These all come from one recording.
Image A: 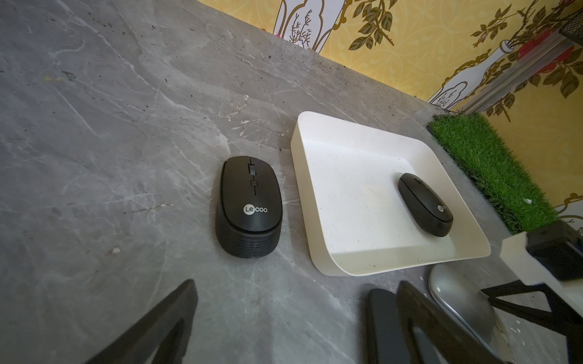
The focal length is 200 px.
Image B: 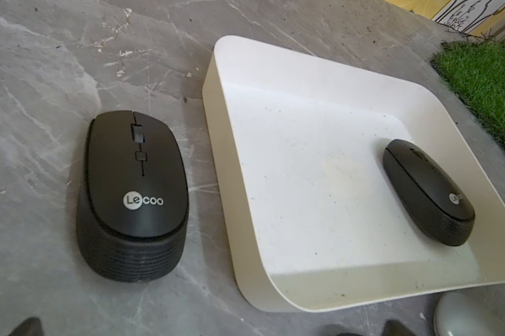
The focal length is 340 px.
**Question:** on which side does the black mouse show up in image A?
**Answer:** Right.

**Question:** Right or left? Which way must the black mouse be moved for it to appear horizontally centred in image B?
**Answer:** Left.

